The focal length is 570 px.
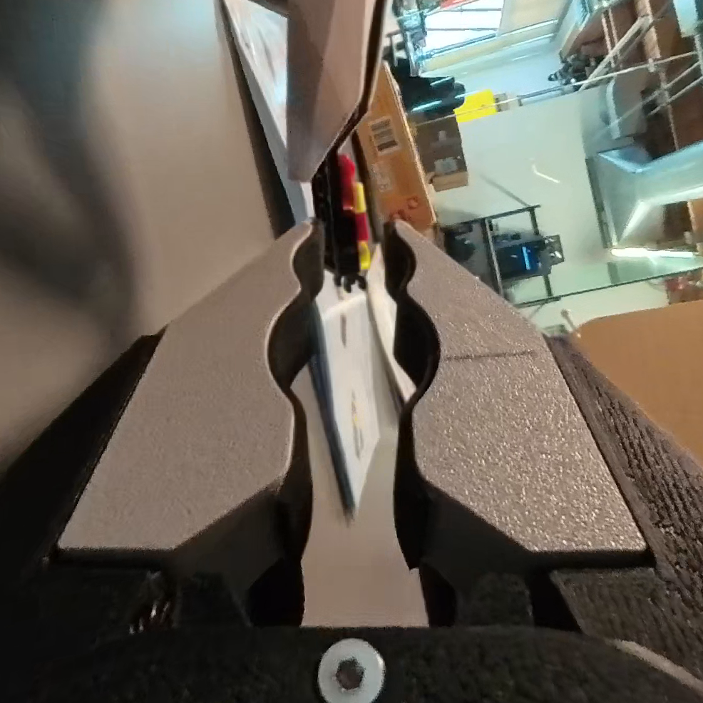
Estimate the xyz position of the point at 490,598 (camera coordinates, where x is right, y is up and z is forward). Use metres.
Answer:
(0.014, -0.025, 0.063)

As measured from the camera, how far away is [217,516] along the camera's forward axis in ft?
0.232

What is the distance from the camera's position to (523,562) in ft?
0.219

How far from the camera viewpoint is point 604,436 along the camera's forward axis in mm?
80

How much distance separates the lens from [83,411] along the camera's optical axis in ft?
0.276

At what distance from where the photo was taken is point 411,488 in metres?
0.078

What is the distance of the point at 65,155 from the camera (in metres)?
0.126

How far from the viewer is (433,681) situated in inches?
2.12

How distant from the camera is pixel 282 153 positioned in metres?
0.254

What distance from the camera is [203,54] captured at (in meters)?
0.210
